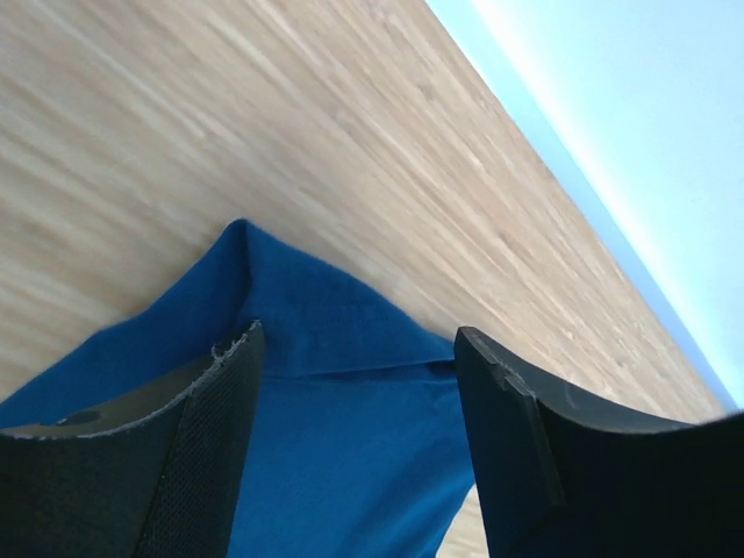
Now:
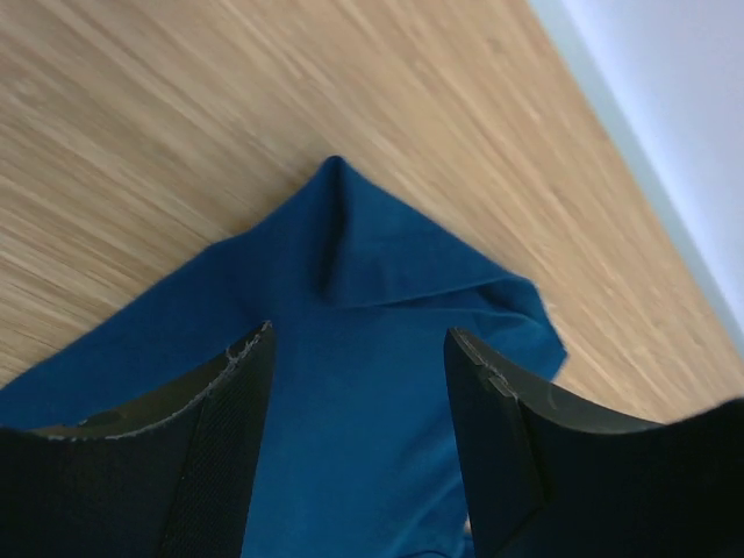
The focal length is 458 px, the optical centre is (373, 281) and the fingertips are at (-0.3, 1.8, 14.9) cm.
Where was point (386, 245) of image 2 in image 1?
[305, 309]
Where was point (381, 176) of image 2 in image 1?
[304, 236]
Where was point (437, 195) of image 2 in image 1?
[372, 252]
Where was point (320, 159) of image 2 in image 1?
[226, 223]
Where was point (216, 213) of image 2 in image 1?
[105, 293]
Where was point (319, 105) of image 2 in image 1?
[227, 165]
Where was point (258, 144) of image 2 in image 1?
[155, 213]
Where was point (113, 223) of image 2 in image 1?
out of view
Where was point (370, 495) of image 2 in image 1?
out of view
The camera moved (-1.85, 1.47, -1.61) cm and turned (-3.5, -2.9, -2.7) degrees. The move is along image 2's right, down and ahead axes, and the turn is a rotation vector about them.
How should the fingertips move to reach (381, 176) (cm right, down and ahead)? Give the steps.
Match in image 1: (304, 236)
Lens distortion: small
Without the rotation = (304, 236) rotated by (3.5, 2.9, 2.7) degrees = (330, 205)
Shift in x = 330 - 381 = -51 px
Pixels from centre = 330 - 373 = -43 px
Depth = (focal length * move right - pixels from centre * move ahead) / shift = (458 * (-1.85) - (-43) * (-1.61)) / (-51) = (-847.3 - 69.23) / (-51) = -916.53 / (-51) = 18.0 cm
Right of the camera = (x - centre x) * depth / focal length = (381 - 373) * 18.0 / 458 = 0.3 cm
Down from the camera = (y - centre y) * depth / focal length = (176 - 281) * 18.0 / 458 = -4.1 cm
Offset = (right, down, depth) - fingertips = (0.3, -4.1, 18.0) - (-0.3, 1.8, 14.9) = (0.6, -5.9, 3.1) cm
Between the fingers? no
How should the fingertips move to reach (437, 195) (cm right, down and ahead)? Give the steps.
Match in image 1: (372, 252)
Lens distortion: small
Without the rotation = (372, 252) rotated by (3.5, 2.9, 2.7) degrees = (397, 224)
Shift in x = 397 - 437 = -40 px
Pixels from centre = 397 - 373 = 24 px
Depth = (focal length * move right - pixels from centre * move ahead) / shift = (458 * (-1.85) - 24 * (-1.61)) / (-40) = (-847.3 - (-38.64)) / (-40) = -808.66 / (-40) = 20.2 cm
Right of the camera = (x - centre x) * depth / focal length = (437 - 373) * 20.2 / 458 = 2.8 cm
Down from the camera = (y - centre y) * depth / focal length = (195 - 281) * 20.2 / 458 = -3.8 cm
Offset = (right, down, depth) - fingertips = (2.8, -3.8, 20.2) - (-0.3, 1.8, 14.9) = (3.1, -5.6, 5.3) cm
Between the fingers? no
